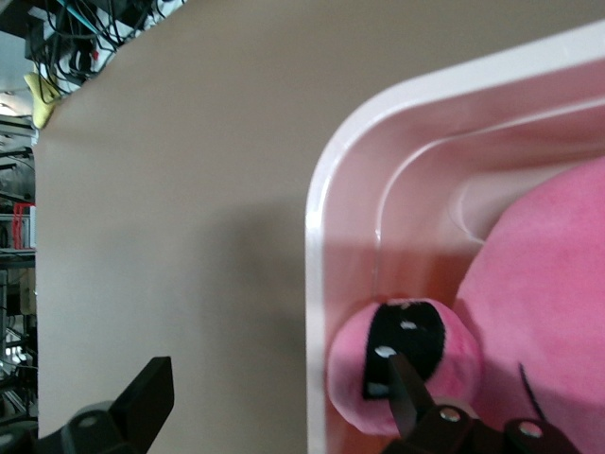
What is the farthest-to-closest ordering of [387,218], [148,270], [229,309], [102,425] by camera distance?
[148,270] > [229,309] > [387,218] > [102,425]

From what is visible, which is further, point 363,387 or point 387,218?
point 387,218

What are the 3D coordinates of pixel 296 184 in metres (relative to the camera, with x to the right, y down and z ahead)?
(-0.009, -0.044, 0.373)

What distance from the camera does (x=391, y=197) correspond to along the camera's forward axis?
204 millimetres

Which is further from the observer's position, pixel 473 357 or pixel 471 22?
pixel 471 22

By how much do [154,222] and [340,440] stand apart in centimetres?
46.3

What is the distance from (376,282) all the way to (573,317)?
0.294 ft

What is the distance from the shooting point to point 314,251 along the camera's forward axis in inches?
6.94

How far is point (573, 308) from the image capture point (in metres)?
0.156

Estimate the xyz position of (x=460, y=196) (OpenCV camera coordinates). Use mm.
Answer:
(109, -22, 254)

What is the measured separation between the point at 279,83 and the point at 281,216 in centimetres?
14.2

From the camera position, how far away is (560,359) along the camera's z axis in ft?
0.511

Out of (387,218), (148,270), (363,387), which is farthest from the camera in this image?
(148,270)

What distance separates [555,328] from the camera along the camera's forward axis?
0.159 metres

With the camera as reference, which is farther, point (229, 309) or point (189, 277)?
point (189, 277)

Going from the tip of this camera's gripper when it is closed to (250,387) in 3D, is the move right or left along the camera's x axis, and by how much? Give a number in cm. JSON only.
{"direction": "left", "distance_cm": 5.1}

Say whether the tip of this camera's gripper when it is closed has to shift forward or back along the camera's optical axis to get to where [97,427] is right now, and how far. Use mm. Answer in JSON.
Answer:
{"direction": "back", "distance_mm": 63}

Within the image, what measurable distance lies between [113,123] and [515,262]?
2.237 ft

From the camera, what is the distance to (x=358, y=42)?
328mm

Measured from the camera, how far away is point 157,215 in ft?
1.802

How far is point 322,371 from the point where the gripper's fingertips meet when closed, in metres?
0.024

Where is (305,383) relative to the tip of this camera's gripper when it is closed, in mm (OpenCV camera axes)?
(12, 95, 200)

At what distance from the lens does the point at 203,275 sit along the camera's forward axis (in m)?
0.474

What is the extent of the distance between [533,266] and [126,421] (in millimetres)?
179

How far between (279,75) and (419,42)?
0.156 meters

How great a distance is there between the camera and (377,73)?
31.5 cm

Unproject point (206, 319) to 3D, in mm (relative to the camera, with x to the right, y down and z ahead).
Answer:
(-126, 116, 469)
